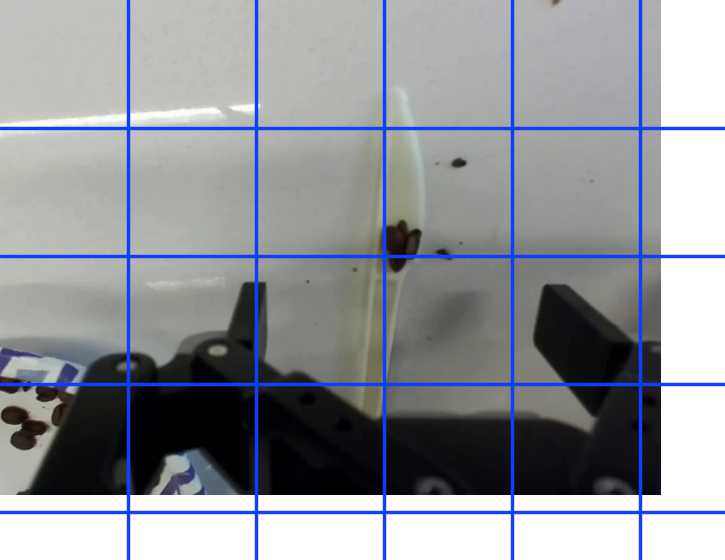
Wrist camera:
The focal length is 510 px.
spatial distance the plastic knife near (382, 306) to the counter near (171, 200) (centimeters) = 8.8
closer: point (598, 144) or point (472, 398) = point (598, 144)
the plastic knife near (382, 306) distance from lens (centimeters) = 19.7
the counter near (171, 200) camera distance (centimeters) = 17.4
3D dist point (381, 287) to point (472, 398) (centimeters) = 6.9
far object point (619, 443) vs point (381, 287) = point (381, 287)
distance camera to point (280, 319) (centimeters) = 19.7
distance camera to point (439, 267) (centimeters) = 19.1
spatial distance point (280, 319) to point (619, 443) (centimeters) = 13.3
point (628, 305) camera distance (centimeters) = 20.2
